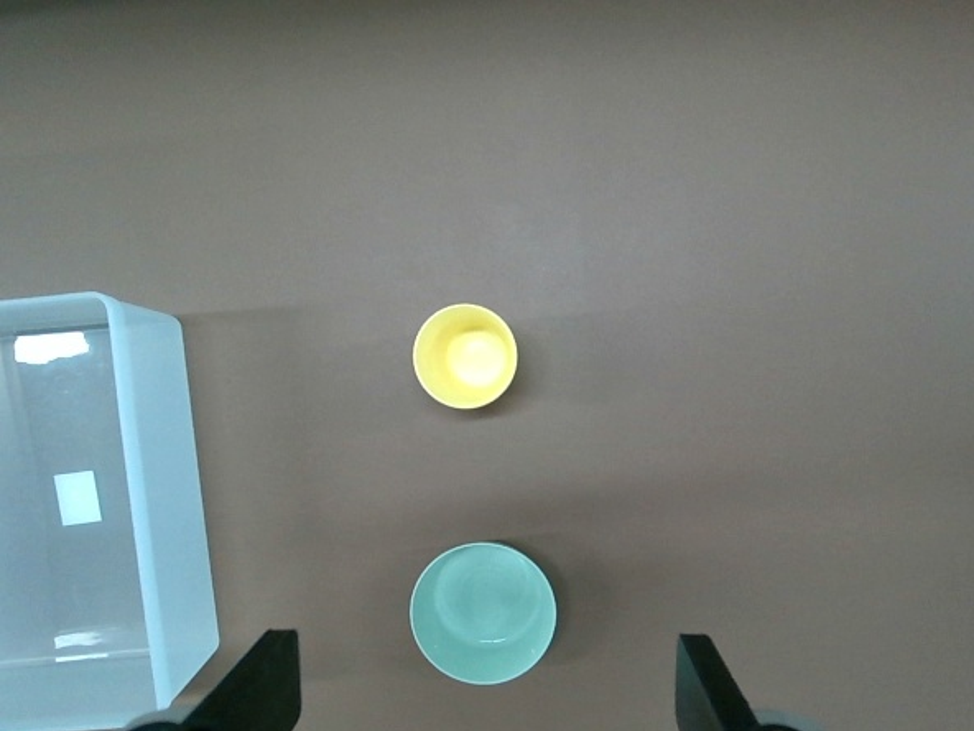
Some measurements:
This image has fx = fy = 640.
Estimate the left/right move needed to align the gripper with the yellow cup.
Answer:
Roughly 4.6 cm left.
Do I correct left or right to get aligned with the pale teal-green bowl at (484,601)?
Answer:
Left, judging by the image.
Point the gripper at the yellow cup: going by the camera picture, up or down?
Answer:
Looks like up.
